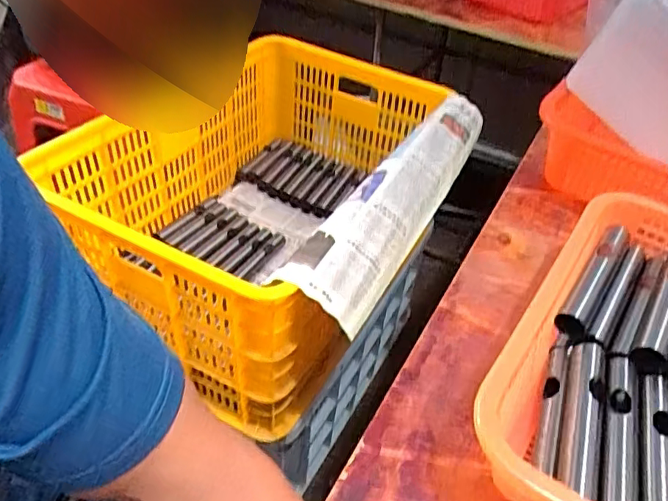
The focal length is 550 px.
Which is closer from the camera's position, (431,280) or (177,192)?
(177,192)

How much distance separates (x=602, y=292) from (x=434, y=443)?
202 mm

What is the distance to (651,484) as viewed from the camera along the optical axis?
0.364 m

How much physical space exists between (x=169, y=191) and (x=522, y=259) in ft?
2.126

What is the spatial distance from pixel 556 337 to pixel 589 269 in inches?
2.83

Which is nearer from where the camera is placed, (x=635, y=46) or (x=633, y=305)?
(x=633, y=305)

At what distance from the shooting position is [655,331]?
42.3 cm

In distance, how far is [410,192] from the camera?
741mm

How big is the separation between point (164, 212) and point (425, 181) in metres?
0.480

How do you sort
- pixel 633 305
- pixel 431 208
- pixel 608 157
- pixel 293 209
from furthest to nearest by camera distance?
pixel 293 209 > pixel 431 208 > pixel 608 157 > pixel 633 305

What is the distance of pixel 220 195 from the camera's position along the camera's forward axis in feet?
3.486

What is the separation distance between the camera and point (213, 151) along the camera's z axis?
3.539ft

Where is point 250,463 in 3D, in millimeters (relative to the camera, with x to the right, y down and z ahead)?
(-52, 131, 341)

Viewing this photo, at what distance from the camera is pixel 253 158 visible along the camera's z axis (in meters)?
1.129

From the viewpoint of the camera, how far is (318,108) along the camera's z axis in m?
1.183

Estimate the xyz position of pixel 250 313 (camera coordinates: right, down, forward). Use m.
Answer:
(-0.091, 0.069, 0.610)

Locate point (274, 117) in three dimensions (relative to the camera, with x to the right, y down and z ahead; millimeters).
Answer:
(-132, -296, 1227)

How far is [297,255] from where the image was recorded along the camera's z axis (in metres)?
0.645

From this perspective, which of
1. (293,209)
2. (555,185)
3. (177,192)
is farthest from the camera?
(293,209)

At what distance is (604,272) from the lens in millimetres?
480

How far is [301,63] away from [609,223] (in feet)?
2.525

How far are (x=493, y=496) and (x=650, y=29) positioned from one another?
1.939ft

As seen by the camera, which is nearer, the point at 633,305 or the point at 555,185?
the point at 633,305
